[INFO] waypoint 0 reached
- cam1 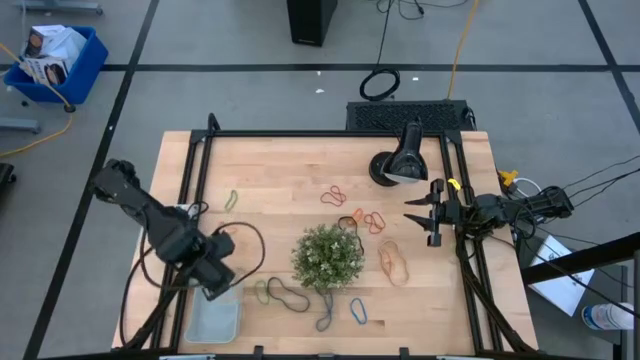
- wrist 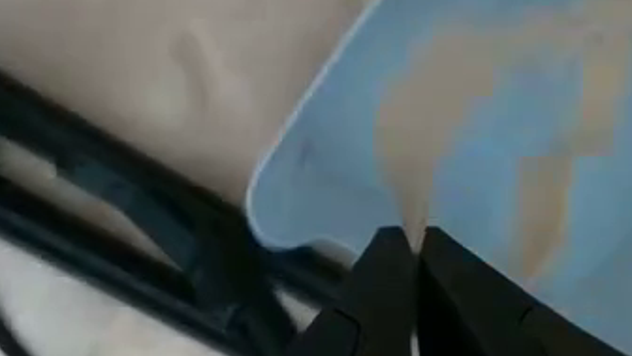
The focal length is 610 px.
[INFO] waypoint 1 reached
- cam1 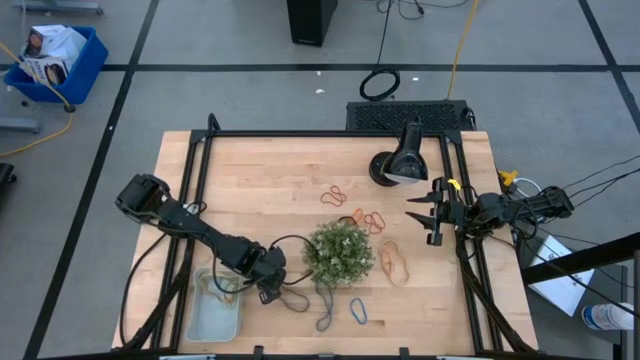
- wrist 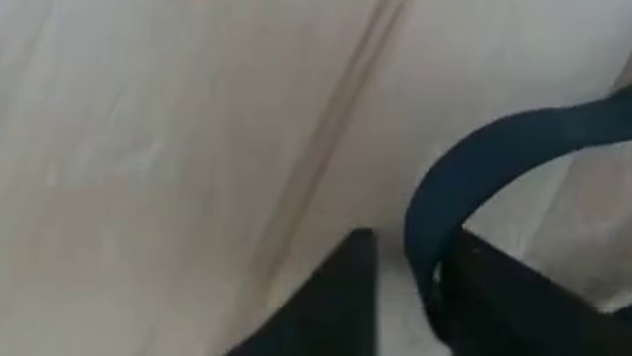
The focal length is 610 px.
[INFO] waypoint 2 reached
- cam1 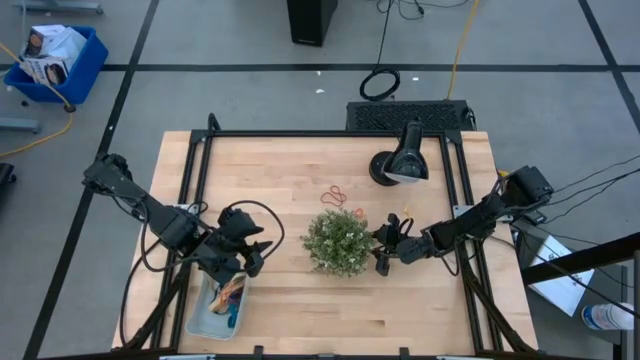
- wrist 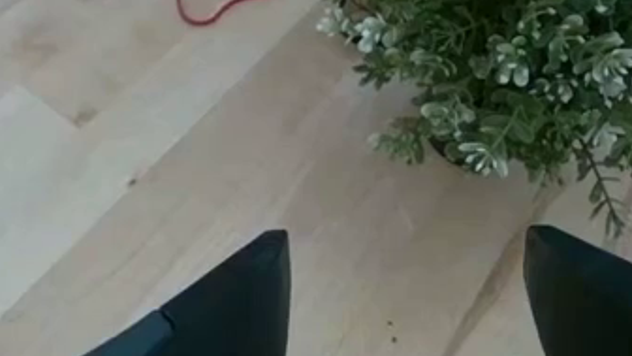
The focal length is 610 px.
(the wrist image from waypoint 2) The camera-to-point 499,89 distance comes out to 229 millimetres.
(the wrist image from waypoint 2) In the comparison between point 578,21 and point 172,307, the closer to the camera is point 172,307.
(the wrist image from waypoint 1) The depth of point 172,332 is 111 millimetres.
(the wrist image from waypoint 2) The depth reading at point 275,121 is 362 millimetres.
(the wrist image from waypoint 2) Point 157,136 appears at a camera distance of 348 millimetres.
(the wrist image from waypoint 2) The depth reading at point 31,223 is 320 millimetres.
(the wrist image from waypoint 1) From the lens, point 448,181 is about 109 millimetres away.
